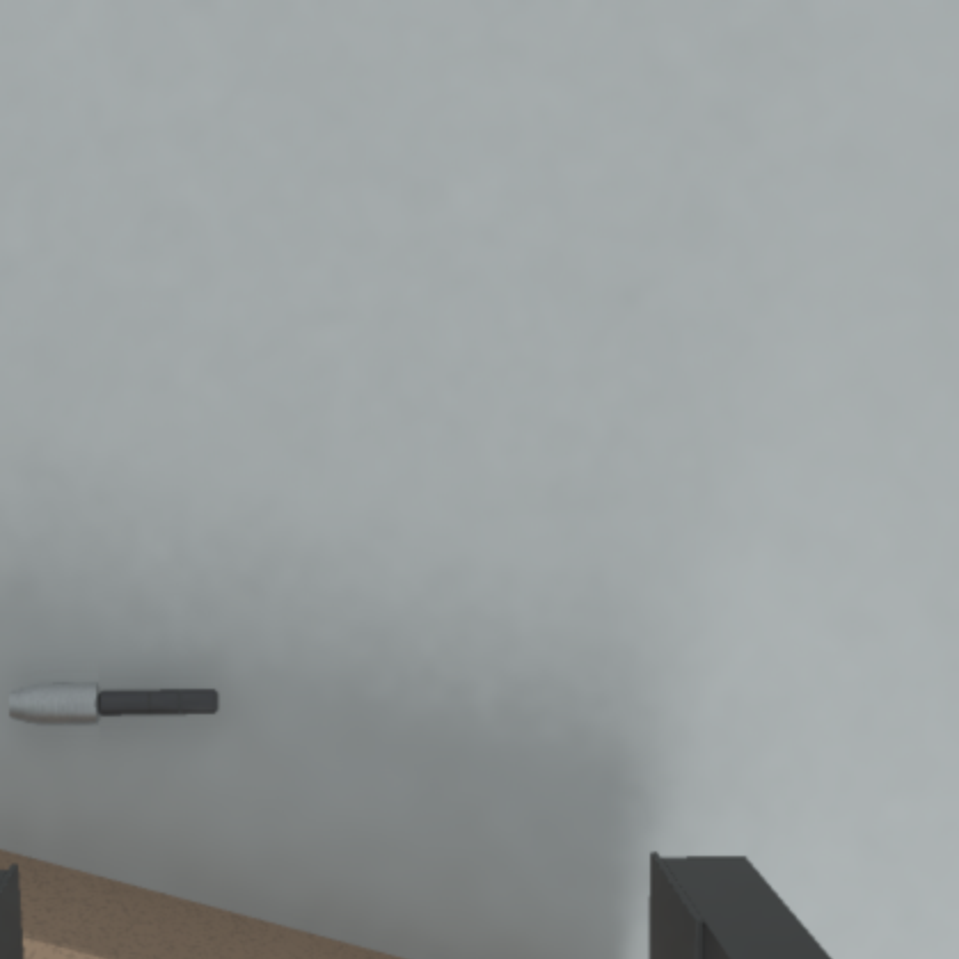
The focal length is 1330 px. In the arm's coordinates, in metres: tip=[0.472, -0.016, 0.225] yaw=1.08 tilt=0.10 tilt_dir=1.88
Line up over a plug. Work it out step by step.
Plug: at (92, 703)
Going straight down, the gripper lands at: (283, 698)
Error right in the image ≈ -0.047 m
Error up in the image ≈ 0.002 m
Image right, in the arm's axes = (cos(yaw), sin(yaw)) = (cos(1.08), sin(1.08)) = (0.471, 0.882)
Image up, in the arm's axes = (-sin(yaw), cos(yaw)) = (-0.882, 0.471)
Move = error right × image right + error up × image up = -0.047 × (0.471, 0.882) + 0.002 × (-0.882, 0.471) = (-0.024, -0.041) m
New position = tip + move = (0.472, -0.016) + (-0.024, -0.041) = (0.448, -0.057) m
Length of the move = √((-0.024)² + (-0.041)²) = 0.048 m
Already lined up (within 0.02 m)? 0.048 ≥ 0.02, so no
